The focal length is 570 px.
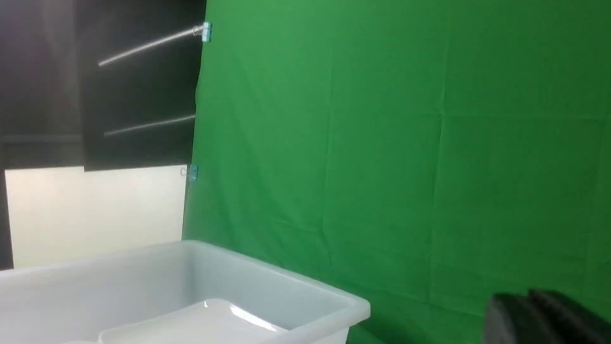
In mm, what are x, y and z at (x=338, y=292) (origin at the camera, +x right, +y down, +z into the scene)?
(47, 171, 814)

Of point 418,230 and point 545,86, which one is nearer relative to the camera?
point 545,86

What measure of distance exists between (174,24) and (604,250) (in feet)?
2.722

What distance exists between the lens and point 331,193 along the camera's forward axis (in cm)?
87.2

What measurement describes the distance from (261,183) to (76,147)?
393 mm

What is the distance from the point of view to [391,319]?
812 mm

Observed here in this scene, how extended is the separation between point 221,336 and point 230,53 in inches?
18.63

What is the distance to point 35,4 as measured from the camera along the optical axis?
1.036 meters

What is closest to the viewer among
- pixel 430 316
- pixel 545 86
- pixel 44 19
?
pixel 545 86

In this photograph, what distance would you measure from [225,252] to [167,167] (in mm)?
307

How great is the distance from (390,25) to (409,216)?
0.876ft

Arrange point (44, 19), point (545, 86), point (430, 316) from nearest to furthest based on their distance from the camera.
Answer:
point (545, 86), point (430, 316), point (44, 19)

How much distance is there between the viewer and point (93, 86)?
3.631 feet

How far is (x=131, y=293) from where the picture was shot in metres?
0.920

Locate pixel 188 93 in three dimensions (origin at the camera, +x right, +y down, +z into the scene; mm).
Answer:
(-222, -148, 1100)

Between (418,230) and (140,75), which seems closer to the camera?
(418,230)

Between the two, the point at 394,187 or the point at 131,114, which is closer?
the point at 394,187

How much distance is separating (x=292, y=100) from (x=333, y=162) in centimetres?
12.6

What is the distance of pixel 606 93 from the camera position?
638mm

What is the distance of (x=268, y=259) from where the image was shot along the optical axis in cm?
95.5

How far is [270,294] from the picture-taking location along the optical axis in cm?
88.5

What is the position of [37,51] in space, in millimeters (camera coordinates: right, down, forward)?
(-477, -215, 1045)

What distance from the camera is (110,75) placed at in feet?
3.672
